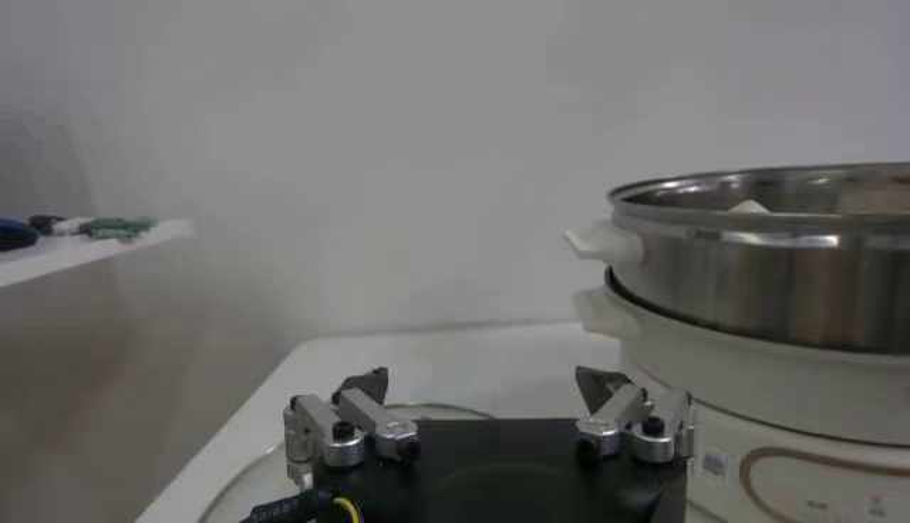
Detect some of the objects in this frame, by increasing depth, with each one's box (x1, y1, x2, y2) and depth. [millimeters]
- stainless steel steamer pot: [567, 163, 910, 355]; 237 mm
- white electric cooker: [576, 286, 910, 523]; 272 mm
- white food item: [729, 199, 771, 213]; 413 mm
- dark blue object: [0, 219, 38, 252]; 453 mm
- green object: [78, 217, 156, 239]; 508 mm

